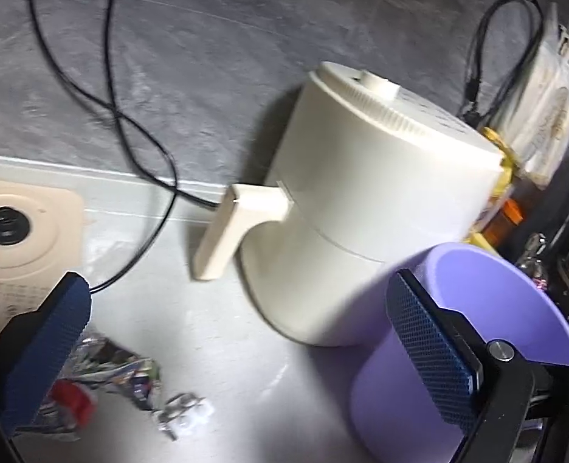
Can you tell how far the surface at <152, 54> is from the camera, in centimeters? It's about 35.0 centimeters away.
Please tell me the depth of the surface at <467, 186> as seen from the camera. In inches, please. The camera is 11.9 inches from the surface at <467, 186>.
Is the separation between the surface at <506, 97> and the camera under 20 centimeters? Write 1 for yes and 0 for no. 0
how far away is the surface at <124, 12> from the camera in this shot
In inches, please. I'd say 12.2 inches.
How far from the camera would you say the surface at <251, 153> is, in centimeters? Approximately 48.3 centimeters.
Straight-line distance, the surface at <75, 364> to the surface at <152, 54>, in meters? Somewhere around 0.317 meters.
